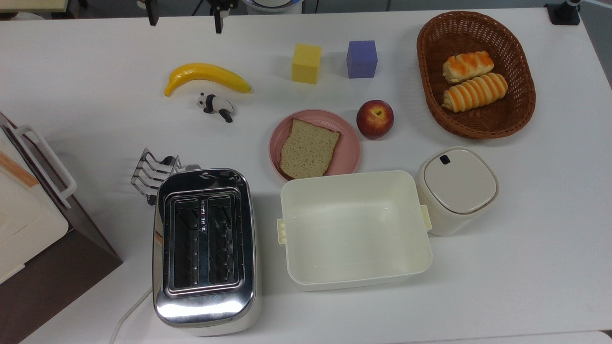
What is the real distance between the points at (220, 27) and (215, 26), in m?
0.007
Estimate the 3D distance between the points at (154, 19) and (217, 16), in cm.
9.3
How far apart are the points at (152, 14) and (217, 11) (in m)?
0.093
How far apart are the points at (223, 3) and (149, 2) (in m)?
0.101
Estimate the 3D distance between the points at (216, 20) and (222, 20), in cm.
0.8
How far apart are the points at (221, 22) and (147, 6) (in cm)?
10.0
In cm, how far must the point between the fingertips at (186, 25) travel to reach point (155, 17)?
4.4
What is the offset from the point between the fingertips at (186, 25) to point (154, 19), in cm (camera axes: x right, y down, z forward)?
-4.2, -0.4, -1.3
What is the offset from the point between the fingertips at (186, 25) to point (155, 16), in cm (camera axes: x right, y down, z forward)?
-4.2, -1.0, -0.9
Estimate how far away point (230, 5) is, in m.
0.565
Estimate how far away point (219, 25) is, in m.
0.598
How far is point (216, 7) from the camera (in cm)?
57.1
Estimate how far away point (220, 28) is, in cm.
60.3
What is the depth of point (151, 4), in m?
0.583
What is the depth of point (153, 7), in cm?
59.3
